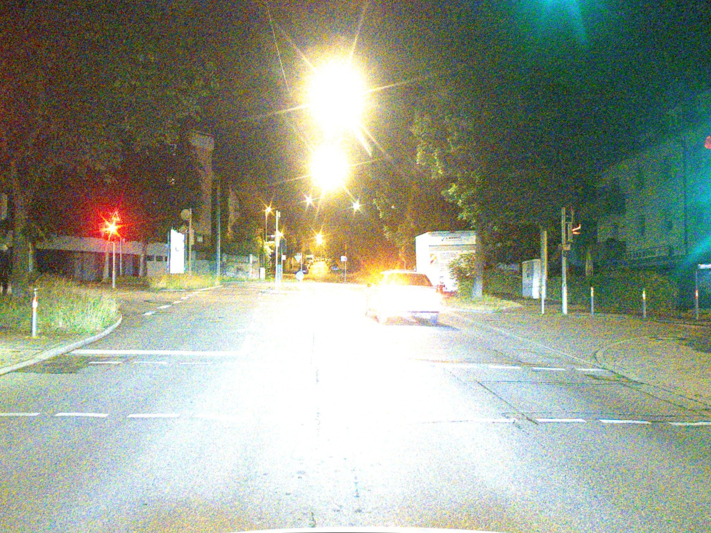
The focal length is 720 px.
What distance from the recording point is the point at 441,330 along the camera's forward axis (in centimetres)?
1837

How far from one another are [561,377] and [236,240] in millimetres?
67613

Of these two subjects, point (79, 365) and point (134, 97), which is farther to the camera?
point (134, 97)

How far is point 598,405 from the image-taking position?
27.3ft

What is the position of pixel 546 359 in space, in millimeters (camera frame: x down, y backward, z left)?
(1562, -12711, -3355)

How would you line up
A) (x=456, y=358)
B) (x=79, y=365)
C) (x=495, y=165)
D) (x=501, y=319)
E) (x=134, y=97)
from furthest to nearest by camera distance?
(x=495, y=165) → (x=501, y=319) → (x=134, y=97) → (x=456, y=358) → (x=79, y=365)

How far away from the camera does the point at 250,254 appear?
7262cm

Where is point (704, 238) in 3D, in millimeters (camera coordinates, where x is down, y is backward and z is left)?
(-1298, -35506, -17036)

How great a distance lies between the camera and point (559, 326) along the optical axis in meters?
19.0

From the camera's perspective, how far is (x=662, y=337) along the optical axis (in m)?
15.2

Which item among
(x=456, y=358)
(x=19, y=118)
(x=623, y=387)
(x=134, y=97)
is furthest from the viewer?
(x=134, y=97)

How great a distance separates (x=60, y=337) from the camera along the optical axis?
1368cm

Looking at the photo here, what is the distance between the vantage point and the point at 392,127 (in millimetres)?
42616

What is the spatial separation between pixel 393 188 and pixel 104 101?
25.4 metres

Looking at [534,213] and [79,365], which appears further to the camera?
[534,213]

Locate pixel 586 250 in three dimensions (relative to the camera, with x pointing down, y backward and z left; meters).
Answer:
(-0.98, -47.67, -15.20)

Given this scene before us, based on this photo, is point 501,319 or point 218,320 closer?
point 218,320

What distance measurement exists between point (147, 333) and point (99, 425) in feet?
30.3

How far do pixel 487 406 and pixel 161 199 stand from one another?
42.8 meters

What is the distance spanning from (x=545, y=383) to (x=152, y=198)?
136 ft

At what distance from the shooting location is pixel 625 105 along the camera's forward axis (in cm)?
2688

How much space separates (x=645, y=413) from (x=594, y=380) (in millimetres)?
2248

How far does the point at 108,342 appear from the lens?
14177 mm
